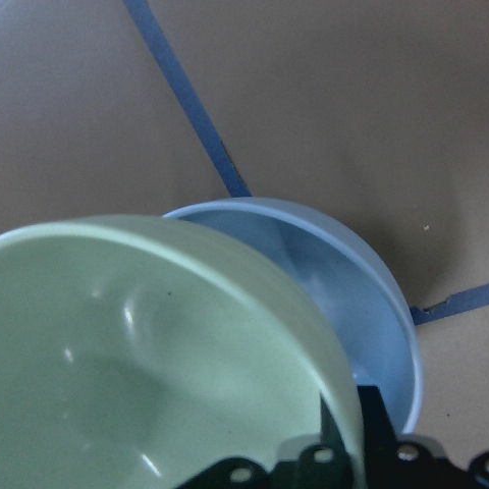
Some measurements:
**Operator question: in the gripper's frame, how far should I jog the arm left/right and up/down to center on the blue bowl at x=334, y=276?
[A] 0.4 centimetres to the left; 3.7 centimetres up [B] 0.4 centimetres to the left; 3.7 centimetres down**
[A] 0.4 centimetres to the left; 3.7 centimetres up

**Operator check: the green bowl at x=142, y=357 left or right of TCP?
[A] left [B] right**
[A] left

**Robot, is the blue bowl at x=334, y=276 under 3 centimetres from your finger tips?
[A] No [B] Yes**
[A] No

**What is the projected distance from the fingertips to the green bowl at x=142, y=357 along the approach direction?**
1.6 centimetres.

